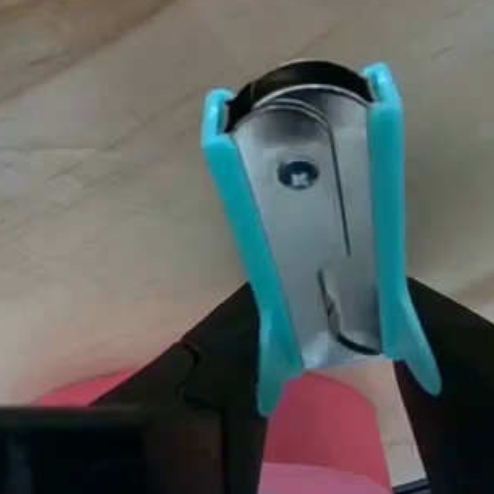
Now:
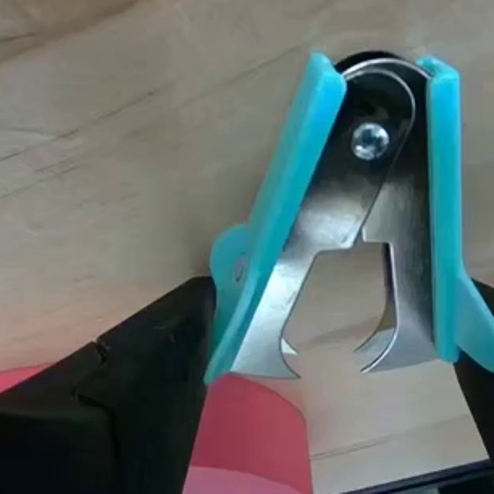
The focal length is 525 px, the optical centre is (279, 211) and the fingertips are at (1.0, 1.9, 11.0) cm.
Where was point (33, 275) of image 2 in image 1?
[95, 287]
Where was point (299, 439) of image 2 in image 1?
[371, 429]
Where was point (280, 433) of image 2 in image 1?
[352, 424]
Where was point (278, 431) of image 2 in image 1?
[350, 423]
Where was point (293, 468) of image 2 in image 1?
[369, 459]
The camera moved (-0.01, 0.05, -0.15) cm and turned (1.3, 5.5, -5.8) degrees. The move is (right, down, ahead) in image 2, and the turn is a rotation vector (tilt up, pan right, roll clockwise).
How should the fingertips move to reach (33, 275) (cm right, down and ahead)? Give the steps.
In image 1: (95, 287)
Lens distortion: small
With the camera's turn undone = (95, 287) rotated by (-1.3, -5.5, 5.8) degrees = (28, 280)
Disparity in x = 28 - 33 = -5 px, too small to triangulate
Depth ~ 10.2 cm
Right of the camera = (x - centre x) * depth / focal length = (33 - 279) * 10.2 / 525 = -4.8 cm
Down from the camera = (y - centre y) * depth / focal length = (275 - 211) * 10.2 / 525 = 1.2 cm
Offset = (right, down, depth) - fingertips = (-4.8, 1.2, 10.2) - (1.0, 1.9, 11.0) = (-5.8, -0.7, -0.8) cm
Between the fingers? no
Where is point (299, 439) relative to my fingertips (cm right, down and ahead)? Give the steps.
In image 1: (371, 429)
Lens distortion: small
With the camera's turn undone = (371, 429) rotated by (-1.3, -5.5, 5.8) degrees = (298, 446)
Disparity in y = 446 - 439 = 7 px, too small to triangulate
Depth ~ 15.4 cm
Right of the camera = (x - centre x) * depth / focal length = (299 - 279) * 15.4 / 525 = 0.6 cm
Down from the camera = (y - centre y) * depth / focal length = (439 - 211) * 15.4 / 525 = 6.7 cm
Offset = (right, down, depth) - fingertips = (0.6, 6.7, 15.4) - (1.0, 1.9, 11.0) = (-0.4, 4.8, 4.4) cm
Between the fingers? no
